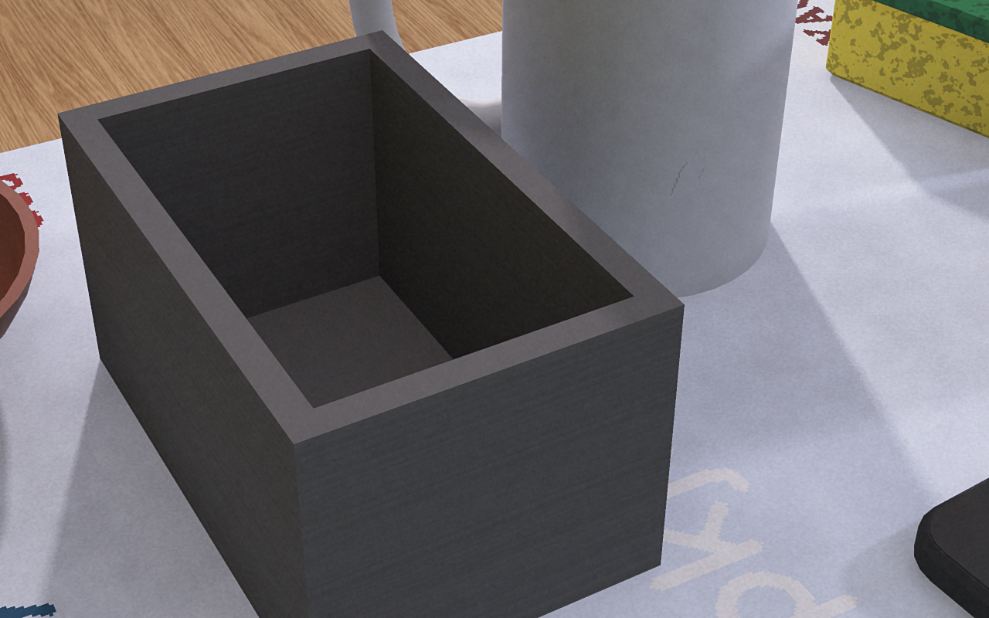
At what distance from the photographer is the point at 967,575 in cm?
31.0

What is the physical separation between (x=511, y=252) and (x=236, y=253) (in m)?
0.07

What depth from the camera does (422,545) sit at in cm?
28.4

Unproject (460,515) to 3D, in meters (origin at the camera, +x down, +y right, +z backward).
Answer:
(0.035, -0.006, -0.285)

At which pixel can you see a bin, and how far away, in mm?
(359,297), 386 mm

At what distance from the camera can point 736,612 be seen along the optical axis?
12.33 inches

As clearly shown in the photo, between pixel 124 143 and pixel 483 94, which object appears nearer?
pixel 124 143

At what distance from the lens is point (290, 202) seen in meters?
0.37

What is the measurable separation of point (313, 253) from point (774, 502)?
11.8cm

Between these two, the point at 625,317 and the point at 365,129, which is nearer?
the point at 625,317

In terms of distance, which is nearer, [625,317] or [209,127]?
[625,317]

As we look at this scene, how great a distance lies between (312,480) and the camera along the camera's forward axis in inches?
10.34

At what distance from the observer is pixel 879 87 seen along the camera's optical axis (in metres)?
0.47

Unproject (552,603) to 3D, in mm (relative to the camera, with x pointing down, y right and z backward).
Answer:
(55, 11, -312)

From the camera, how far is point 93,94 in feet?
7.62

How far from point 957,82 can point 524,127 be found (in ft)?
0.44

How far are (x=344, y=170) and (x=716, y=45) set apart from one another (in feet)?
0.28

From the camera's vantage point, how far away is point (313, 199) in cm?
37.1
